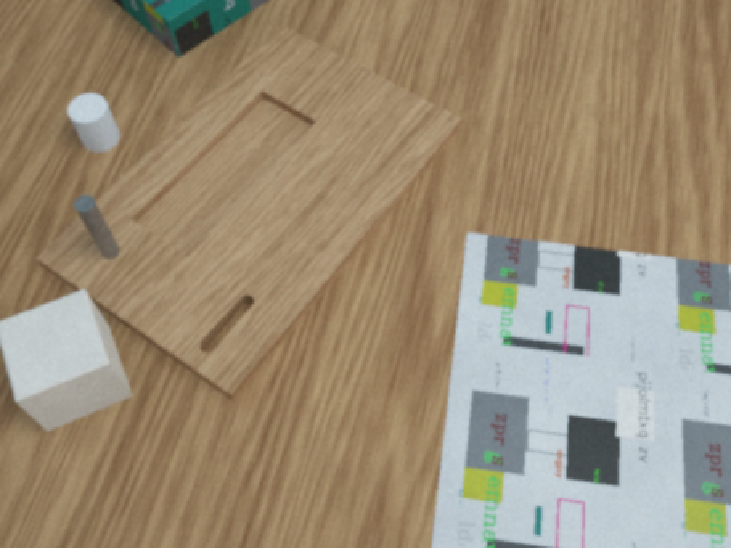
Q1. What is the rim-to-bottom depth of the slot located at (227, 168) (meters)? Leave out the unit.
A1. 0.006

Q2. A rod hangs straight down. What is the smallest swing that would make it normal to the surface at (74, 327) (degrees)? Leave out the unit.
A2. 0

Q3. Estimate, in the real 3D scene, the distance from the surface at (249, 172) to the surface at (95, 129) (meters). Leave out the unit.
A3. 0.081

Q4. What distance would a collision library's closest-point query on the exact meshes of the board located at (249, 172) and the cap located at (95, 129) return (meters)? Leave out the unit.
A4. 0.023

